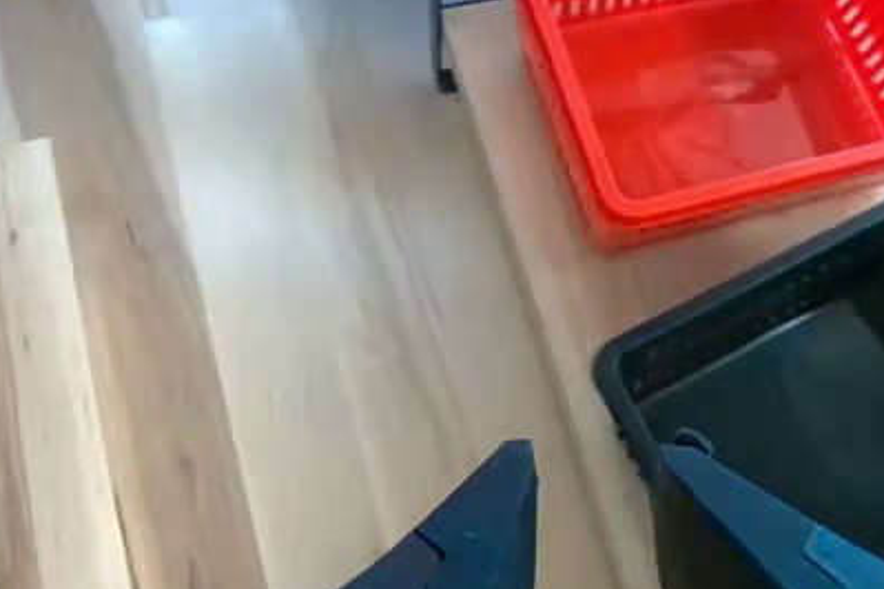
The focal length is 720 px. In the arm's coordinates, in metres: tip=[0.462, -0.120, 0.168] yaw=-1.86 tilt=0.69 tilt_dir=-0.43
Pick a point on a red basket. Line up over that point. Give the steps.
Red basket: pixel (761, 69)
Going straight down, the gripper lands at: (506, 539)
Error right in the image ≈ 0.105 m
Error up in the image ≈ 0.195 m
Image right, in the arm's axes = (cos(yaw), sin(yaw)) = (cos(-1.86), sin(-1.86)) = (-0.285, -0.958)
Image up, in the arm's axes = (-sin(yaw), cos(yaw)) = (0.958, -0.285)
Move = error right · image right + error up · image up = 0.105 · (-0.285, -0.958) + 0.195 · (0.958, -0.285) = (0.157, -0.156) m
Goal = tip + move = (0.462, -0.120) + (0.157, -0.156) = (0.619, -0.276) m
Length of the move = √(0.157² + (-0.156)²) = 0.221 m
Lined up before moving (within 0.02 m)? 0.221 ≥ 0.02, so no
